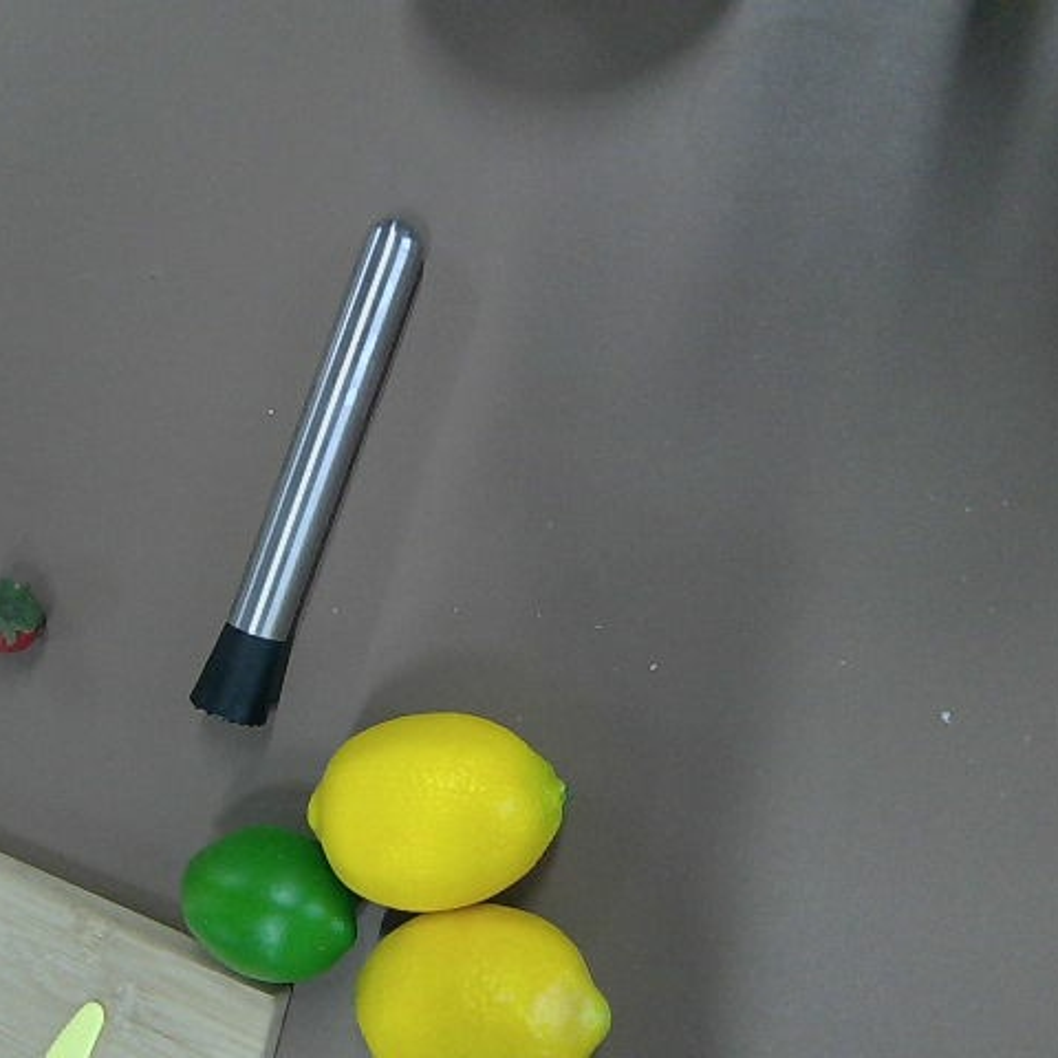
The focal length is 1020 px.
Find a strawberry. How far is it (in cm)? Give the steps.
Location: (1, 618)
Edge pixels: (4, 580), (4, 651)
Size in pixels = 651 - 580 = 71 px
True size ≈ 3.0 cm
Depth = focal length · true size / size in pixels = 1020 · 3.0 / 71 = 43.1 cm
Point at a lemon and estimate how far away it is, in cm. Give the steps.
Location: (433, 810)
Edge pixels: (331, 864), (539, 754)
Size in pixels = √((539 - 331)² + (864 - 754)²) = 235 px
True size ≈ 8.1 cm
Depth = focal length · true size / size in pixels = 1020 · 8.1 / 235 = 35.2 cm
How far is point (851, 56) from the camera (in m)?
0.367
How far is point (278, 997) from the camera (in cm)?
39.6
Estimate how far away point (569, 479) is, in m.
0.388
